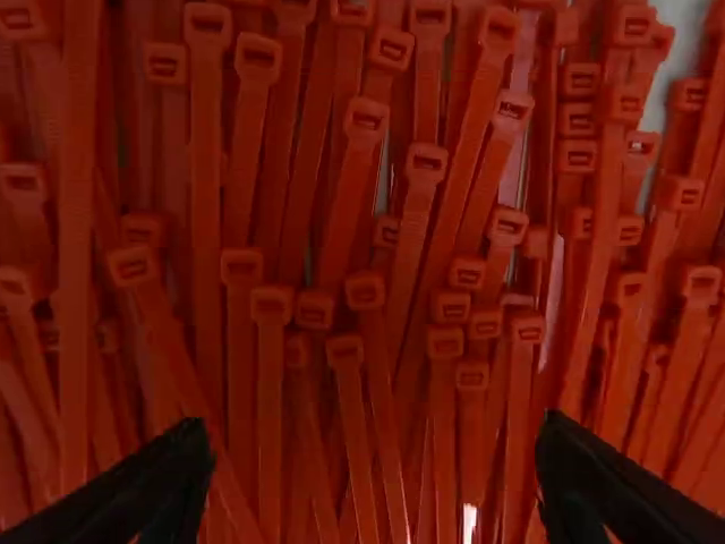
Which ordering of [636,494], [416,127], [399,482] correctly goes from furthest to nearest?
1. [399,482]
2. [416,127]
3. [636,494]

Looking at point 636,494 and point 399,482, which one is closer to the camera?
point 636,494

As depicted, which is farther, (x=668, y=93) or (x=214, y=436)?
(x=668, y=93)

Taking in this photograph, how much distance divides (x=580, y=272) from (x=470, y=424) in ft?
0.165

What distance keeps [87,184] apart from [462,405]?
0.104 m

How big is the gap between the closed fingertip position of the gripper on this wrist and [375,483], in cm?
3.9

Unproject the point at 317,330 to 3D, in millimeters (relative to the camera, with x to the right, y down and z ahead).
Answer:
(-14, 13, 111)

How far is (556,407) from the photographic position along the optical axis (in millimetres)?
120

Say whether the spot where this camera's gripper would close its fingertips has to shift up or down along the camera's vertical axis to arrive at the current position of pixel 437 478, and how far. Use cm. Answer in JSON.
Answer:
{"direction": "down", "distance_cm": 2.4}

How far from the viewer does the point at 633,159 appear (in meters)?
0.109

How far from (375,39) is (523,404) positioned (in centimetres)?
9.9

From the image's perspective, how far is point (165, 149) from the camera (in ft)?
0.316

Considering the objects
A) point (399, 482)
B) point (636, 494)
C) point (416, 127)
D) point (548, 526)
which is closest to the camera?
point (636, 494)

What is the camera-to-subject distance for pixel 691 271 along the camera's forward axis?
0.368 ft

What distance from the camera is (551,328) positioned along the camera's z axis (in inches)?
4.61

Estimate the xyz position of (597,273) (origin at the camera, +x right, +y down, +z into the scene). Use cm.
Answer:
(5.6, -0.1, 10.9)

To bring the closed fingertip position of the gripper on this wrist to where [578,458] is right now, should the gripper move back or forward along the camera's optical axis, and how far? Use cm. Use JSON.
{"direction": "back", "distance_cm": 2.2}

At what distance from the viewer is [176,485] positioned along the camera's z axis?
0.236 ft

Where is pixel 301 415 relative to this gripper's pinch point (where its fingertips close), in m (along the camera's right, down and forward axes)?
(-0.019, 0.002, 0.022)

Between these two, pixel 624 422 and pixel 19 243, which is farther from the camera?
pixel 624 422

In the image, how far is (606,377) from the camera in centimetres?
12.0

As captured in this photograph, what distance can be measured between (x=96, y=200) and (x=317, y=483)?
0.091 meters

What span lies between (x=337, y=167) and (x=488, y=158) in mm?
36

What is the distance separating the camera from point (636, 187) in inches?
4.36

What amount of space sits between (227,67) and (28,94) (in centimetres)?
4.1

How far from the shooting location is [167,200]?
10.0 cm

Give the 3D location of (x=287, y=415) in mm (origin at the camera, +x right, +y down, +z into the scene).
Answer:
(-23, 37, 118)
